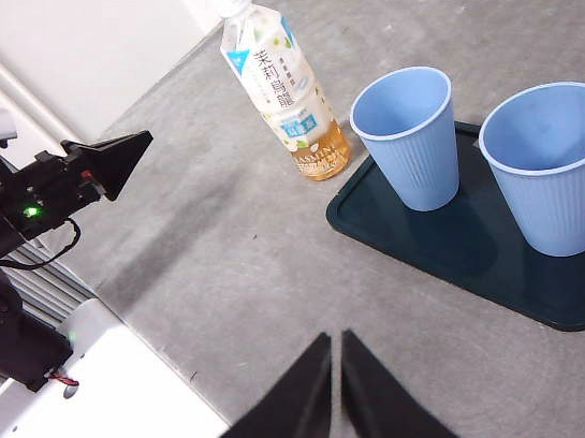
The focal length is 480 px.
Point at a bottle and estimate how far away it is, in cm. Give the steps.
Position in the image: (259, 47)
Edge pixels: (249, 96), (306, 61)
Size in the image = sqrt((306 - 249)^2 + (96 - 61)^2) = 67 px
Actual size ≈ 6.0 cm
Depth = focal length * actual size / size in the image = 480 * 6.0 / 67 = 43.0 cm
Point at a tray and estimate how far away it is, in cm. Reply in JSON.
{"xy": [467, 243], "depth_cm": 40.3}
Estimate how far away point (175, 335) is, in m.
0.477
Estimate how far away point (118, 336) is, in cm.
50.8
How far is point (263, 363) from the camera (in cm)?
41.7
